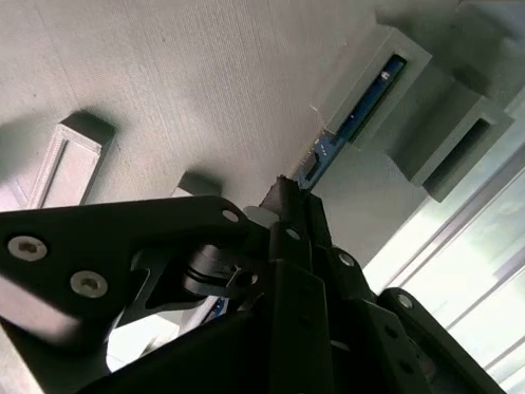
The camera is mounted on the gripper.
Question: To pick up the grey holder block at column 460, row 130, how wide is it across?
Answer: 24 mm

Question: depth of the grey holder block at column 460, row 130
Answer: 135 mm

